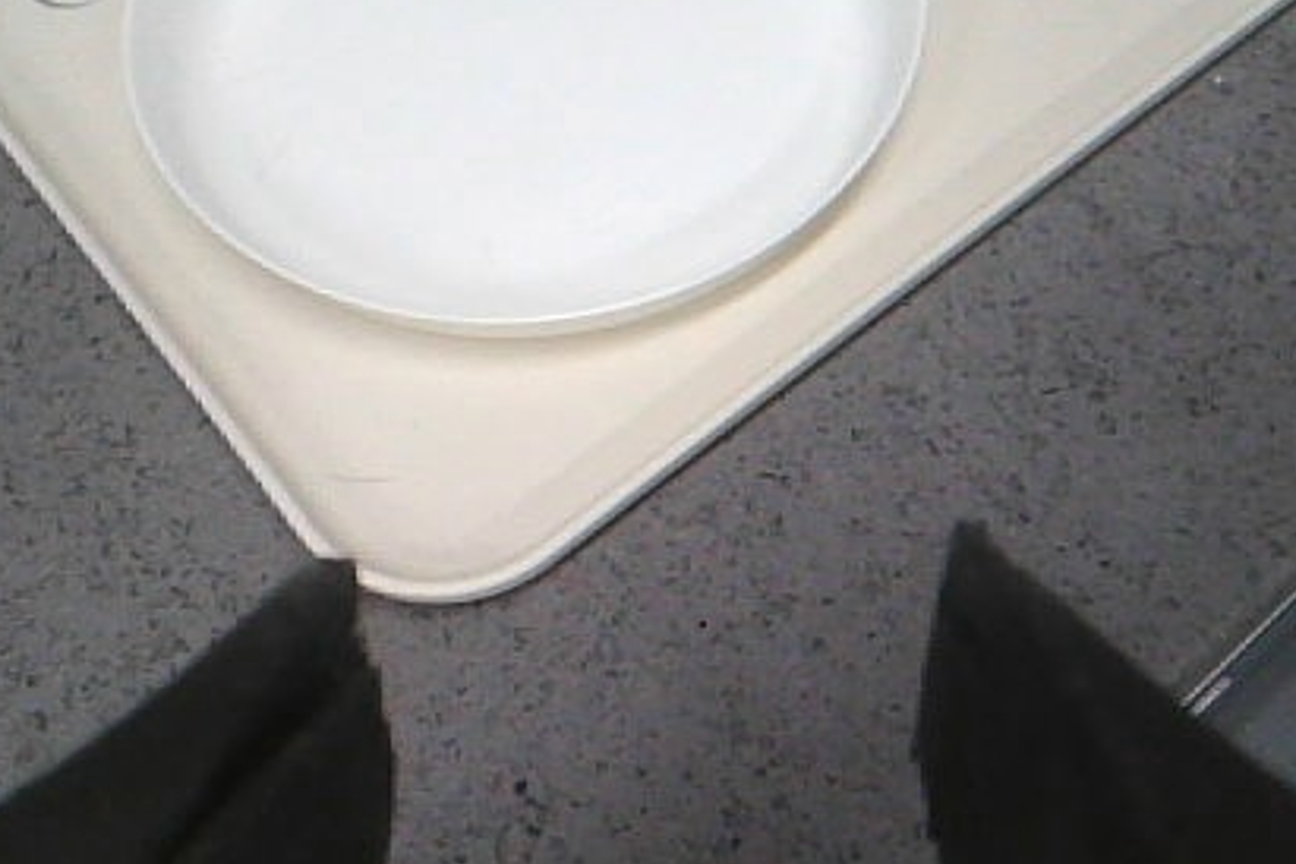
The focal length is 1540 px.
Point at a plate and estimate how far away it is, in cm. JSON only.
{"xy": [528, 23], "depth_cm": 37.4}
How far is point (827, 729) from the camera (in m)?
0.282
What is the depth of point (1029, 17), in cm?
37.0
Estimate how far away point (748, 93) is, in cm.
35.9
